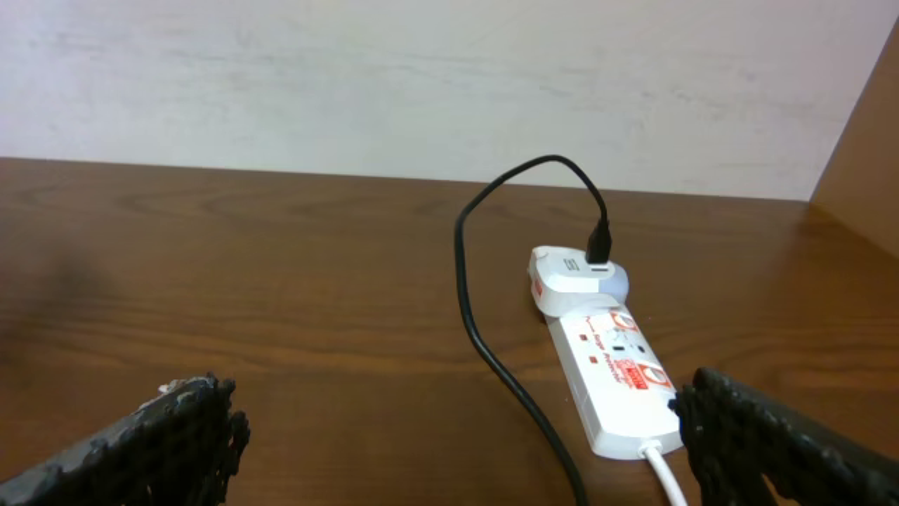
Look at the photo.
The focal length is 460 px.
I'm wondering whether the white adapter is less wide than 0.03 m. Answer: No
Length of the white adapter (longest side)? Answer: ~0.156 m
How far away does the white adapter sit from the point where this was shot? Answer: ~0.296 m
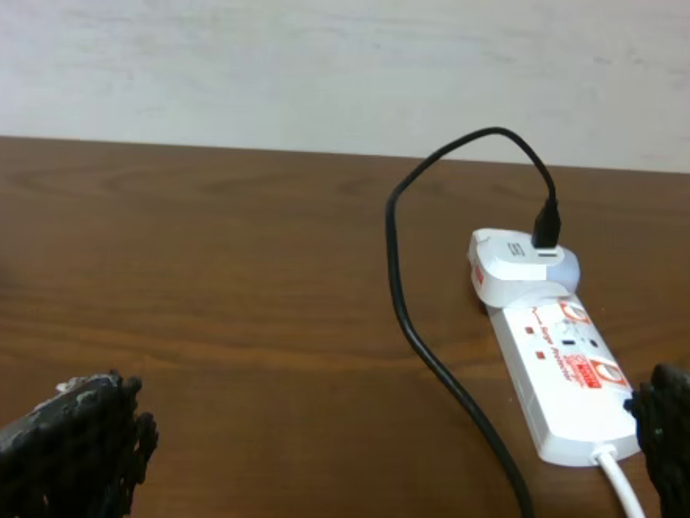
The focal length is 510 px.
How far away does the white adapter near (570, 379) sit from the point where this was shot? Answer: ~0.295 m
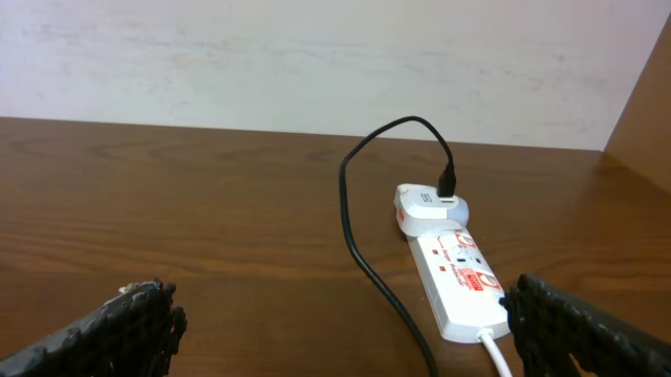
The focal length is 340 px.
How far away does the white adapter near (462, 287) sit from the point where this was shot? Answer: ~0.293 m
